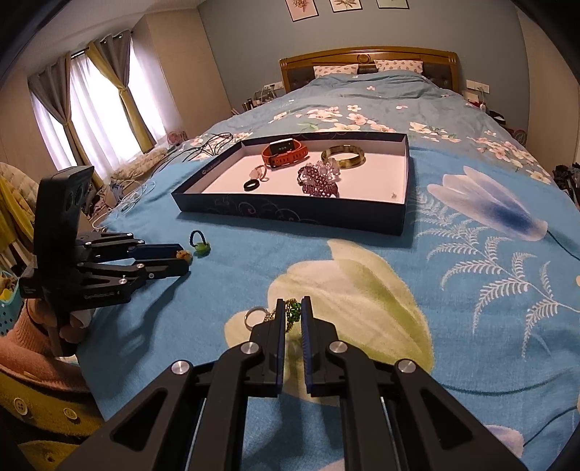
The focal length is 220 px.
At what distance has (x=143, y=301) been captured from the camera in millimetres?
189

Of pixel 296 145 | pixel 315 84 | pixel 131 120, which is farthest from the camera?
pixel 131 120

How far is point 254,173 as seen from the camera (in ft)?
1.00

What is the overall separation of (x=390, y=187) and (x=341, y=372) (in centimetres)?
21.0

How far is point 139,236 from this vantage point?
28.7cm

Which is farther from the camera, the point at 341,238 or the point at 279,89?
the point at 279,89

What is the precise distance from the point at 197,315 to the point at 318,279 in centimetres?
10.1

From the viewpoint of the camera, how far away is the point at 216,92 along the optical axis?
2239mm

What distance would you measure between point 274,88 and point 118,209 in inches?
96.98

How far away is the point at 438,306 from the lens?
119mm

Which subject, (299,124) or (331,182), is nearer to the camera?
(331,182)

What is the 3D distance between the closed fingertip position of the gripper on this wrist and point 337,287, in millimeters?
41

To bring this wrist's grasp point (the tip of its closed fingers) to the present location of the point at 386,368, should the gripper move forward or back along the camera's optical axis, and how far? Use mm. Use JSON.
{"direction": "back", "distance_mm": 60}

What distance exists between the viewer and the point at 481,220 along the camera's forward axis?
6.20 inches

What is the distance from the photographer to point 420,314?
0.12 meters

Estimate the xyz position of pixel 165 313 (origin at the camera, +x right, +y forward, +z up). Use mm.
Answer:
(-113, 172, -56)

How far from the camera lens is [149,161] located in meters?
1.83

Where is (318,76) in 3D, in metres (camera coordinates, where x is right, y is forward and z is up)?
(0.256, 1.632, 1.669)

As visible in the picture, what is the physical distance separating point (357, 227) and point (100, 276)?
22.2 centimetres

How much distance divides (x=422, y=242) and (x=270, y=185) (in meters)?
0.20

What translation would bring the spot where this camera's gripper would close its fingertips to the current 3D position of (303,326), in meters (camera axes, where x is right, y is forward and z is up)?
(0.004, -0.032, 0.003)

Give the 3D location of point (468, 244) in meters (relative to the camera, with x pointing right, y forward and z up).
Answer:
(0.151, 0.145, 0.006)

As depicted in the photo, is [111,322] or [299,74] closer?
[111,322]

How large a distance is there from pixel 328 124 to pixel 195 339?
0.64 metres

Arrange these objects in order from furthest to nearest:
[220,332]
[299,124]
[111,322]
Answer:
[299,124] → [111,322] → [220,332]

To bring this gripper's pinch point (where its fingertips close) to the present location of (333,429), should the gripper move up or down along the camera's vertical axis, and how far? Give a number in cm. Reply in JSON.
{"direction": "down", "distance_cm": 5.7}

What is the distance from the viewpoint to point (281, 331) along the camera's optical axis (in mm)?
92
